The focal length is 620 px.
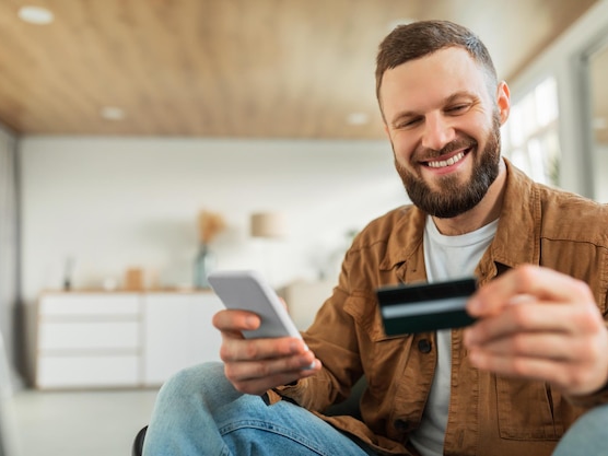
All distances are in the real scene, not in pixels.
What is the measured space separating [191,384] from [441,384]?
528 millimetres

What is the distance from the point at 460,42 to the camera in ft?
4.41

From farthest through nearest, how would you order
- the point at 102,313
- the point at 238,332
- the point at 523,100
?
the point at 102,313, the point at 523,100, the point at 238,332

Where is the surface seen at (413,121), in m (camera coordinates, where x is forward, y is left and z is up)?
(1.36, -0.24, 0.23)

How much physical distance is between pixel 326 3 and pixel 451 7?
84 centimetres

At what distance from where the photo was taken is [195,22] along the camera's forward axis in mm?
4096

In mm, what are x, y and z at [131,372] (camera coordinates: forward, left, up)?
(6354, 1745, -1464)

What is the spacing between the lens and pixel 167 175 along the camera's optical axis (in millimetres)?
7229

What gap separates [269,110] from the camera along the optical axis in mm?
6162

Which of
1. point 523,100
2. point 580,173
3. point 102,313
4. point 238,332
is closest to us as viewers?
point 238,332

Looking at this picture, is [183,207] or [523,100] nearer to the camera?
[523,100]

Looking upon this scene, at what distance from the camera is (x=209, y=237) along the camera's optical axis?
7.06 m

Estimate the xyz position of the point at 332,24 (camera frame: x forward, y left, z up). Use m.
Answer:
(4.14, -0.19, 1.35)

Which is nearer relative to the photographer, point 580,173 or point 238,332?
point 238,332

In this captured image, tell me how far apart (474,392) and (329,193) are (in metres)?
6.19

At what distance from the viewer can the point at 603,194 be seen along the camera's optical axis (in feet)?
13.7

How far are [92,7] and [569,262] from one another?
3.51 meters

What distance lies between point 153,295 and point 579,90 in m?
4.41

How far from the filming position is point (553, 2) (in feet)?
12.8

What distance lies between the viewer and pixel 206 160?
729 cm

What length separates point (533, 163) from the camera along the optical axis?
5.12 meters

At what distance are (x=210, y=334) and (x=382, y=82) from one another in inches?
207
